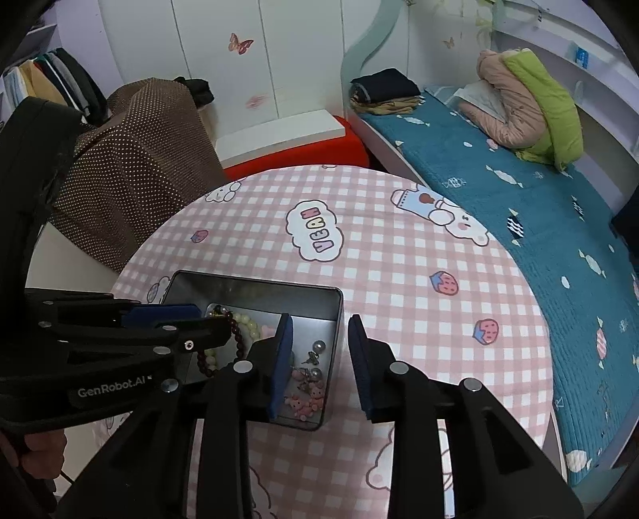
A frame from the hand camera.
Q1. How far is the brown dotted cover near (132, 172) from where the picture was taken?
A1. 0.463 meters

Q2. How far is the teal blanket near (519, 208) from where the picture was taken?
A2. 0.624 meters

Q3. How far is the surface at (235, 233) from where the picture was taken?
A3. 0.294 meters

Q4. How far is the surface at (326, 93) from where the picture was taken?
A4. 1.134 meters

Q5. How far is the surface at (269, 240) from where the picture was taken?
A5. 0.281 meters

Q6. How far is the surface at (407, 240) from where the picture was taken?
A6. 0.259 meters

